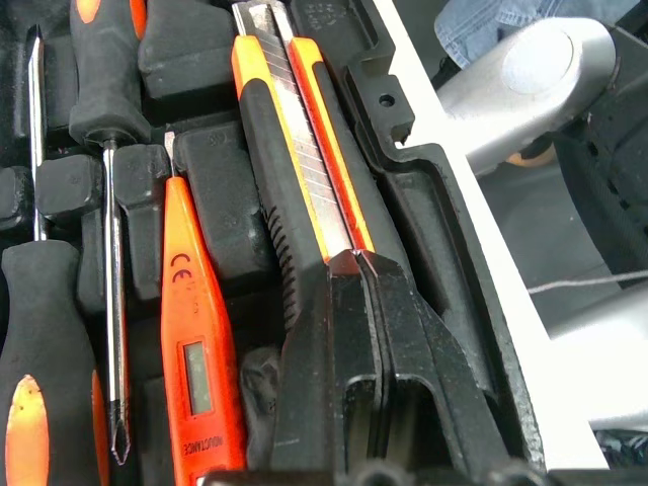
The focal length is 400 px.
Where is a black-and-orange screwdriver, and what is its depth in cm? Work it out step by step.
Position in the image: (198, 356)
Endpoints: (161, 320), (226, 313)
Size in the image = √((226 - 161)² + (320 - 313)²) = 65 px
True size ≈ 1.7 cm
Distance from the camera = focal length · true size / size in the image = 400 · 1.7 / 65 = 10.5 cm
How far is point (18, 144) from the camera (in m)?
0.133
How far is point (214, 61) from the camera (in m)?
0.138
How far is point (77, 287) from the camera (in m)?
0.110
